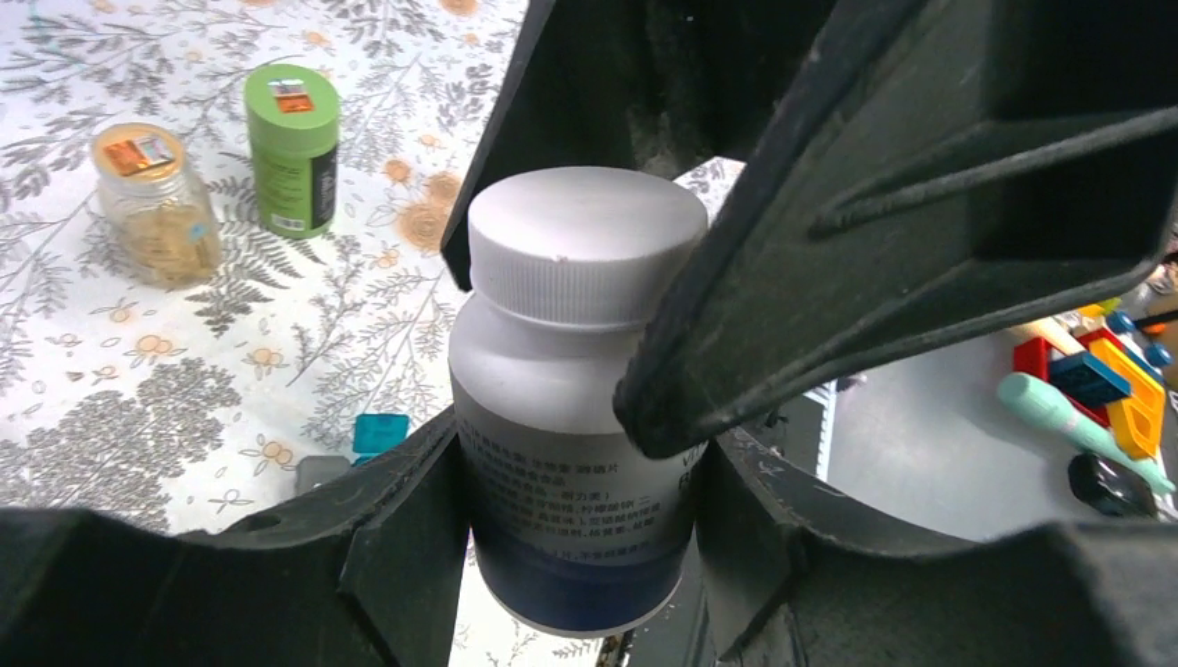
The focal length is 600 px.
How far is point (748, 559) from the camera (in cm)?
9.2
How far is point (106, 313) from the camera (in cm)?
34.6
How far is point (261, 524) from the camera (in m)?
0.071
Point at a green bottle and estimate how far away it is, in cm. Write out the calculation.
Position in the image: (292, 100)
Opposite edges: (252, 151), (336, 151)
Apparent size = 336 − 252 = 84 px
Actual size ≈ 4.7 cm
Depth = focal length × actual size ÷ apparent size = 600 × 4.7 ÷ 84 = 33.6 cm
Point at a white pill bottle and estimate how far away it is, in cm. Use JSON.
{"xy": [586, 232], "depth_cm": 8.8}
